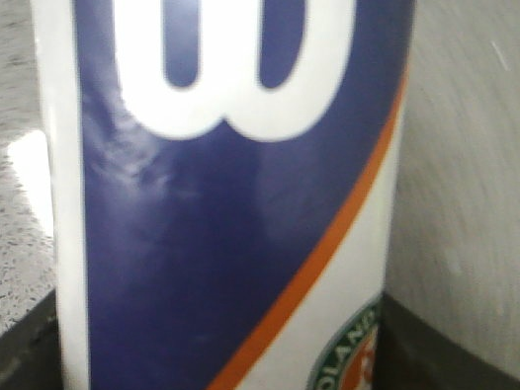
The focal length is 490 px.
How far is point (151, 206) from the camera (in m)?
0.065
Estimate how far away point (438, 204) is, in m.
0.229
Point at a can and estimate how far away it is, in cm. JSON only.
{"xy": [221, 90], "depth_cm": 6.2}
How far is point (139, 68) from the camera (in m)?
0.062
